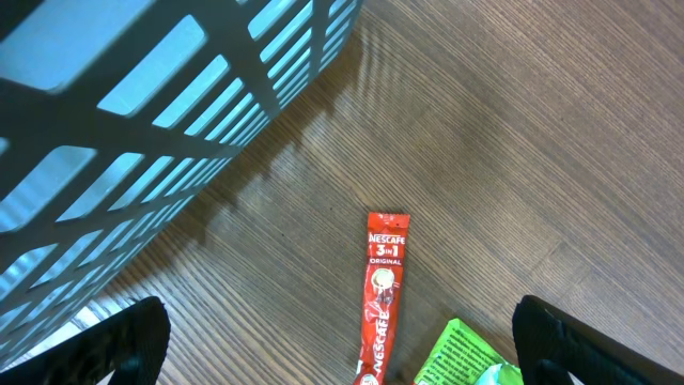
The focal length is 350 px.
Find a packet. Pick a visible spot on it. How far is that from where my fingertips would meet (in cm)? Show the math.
Where the fingertips would meet: at (339, 316), depth ≈ 9.5 cm
Packet: at (388, 225), depth ≈ 28.5 cm
Forward = object depth - fingertip depth = 28.5 - 9.5 = 19.0 cm
Right of the fingertips ≈ 3.8 cm
Down from the fingertips ≈ -0.8 cm
Straight-line distance = √(forward² + right² + down²) = √(19.0² + 3.8² + (-0.8)²) = 19.4 cm
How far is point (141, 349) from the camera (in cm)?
8.3
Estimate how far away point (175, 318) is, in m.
0.286
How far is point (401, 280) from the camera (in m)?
0.284
